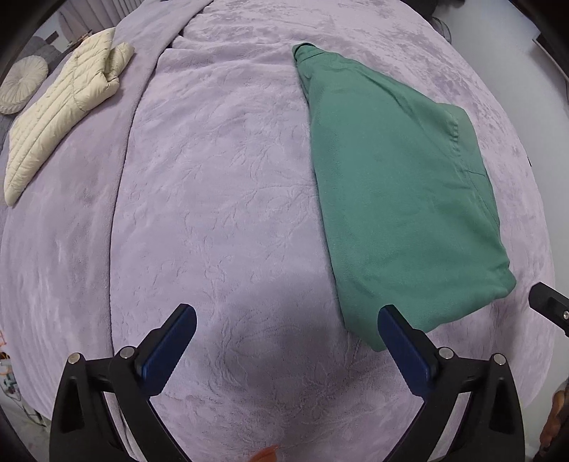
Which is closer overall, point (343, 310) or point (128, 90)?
point (343, 310)

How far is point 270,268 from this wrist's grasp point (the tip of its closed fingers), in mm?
78

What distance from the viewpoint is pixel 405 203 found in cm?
17.4

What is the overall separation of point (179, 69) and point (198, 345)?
436 millimetres

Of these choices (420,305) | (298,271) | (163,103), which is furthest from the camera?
(163,103)

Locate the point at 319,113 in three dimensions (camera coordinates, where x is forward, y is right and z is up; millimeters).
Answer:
(185, 34, 125)

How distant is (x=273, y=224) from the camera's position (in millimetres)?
218

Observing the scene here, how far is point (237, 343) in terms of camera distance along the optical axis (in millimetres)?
188

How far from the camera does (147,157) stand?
230 millimetres

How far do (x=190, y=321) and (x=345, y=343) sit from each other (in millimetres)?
149

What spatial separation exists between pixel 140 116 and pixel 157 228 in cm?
20.9

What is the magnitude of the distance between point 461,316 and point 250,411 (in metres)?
0.23

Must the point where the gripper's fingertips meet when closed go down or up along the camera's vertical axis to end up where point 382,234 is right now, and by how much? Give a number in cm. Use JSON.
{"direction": "up", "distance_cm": 4.1}

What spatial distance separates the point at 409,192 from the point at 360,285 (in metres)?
0.10

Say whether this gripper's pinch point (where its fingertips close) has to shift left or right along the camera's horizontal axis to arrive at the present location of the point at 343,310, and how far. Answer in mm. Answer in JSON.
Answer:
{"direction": "right", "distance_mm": 52}

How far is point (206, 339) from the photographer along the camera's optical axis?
18.9 centimetres

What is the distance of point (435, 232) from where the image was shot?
17.1cm

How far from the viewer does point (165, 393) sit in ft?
0.56

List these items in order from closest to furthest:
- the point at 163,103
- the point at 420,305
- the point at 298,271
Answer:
the point at 420,305 < the point at 298,271 < the point at 163,103

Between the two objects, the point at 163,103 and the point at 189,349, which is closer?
the point at 189,349

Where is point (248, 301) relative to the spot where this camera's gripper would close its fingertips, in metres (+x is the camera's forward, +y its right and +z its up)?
(0.068, -0.034, -0.022)

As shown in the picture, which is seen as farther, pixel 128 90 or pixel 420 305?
pixel 128 90

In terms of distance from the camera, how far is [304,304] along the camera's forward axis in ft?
0.65

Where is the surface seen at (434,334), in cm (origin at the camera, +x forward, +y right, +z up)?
(18.2, 16.4, -10.1)

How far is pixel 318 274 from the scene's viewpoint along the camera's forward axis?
0.21 metres

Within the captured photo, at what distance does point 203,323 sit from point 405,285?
0.619 ft

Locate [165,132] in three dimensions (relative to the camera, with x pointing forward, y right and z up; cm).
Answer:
(23.6, -16.1, 14.8)
